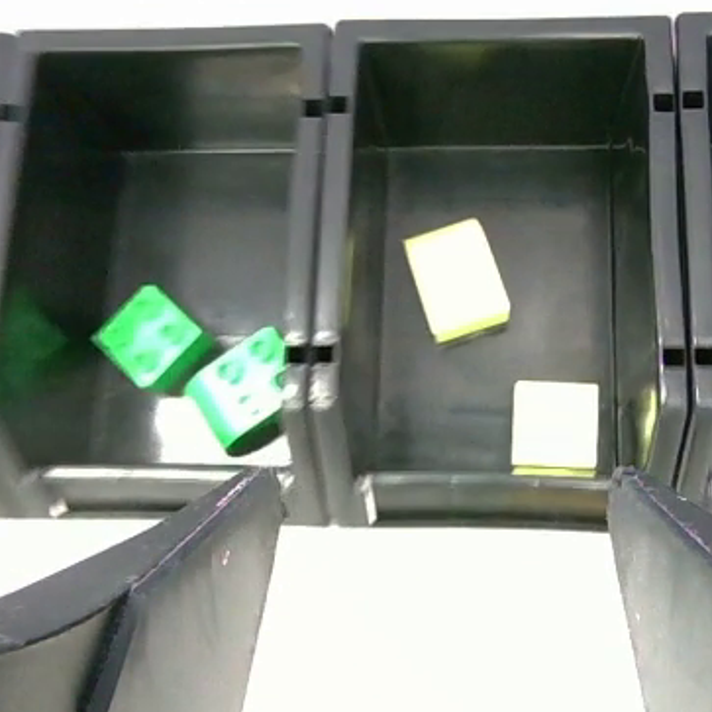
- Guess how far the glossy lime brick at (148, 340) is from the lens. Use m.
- The glossy lime brick at (148, 340) is at a depth of 0.31 m.
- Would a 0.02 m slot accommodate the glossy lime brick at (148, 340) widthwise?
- No.
